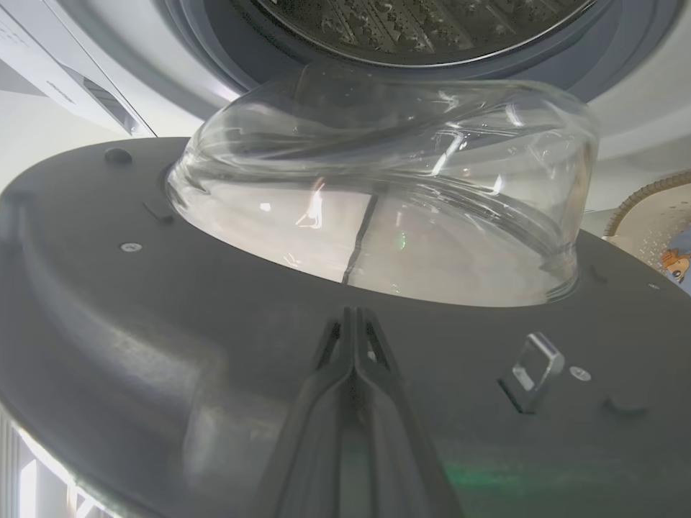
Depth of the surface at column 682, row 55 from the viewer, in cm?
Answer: 22.8 centimeters.
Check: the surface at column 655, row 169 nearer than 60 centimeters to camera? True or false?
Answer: True
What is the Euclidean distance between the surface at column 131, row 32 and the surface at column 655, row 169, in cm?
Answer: approx 46.0 centimeters
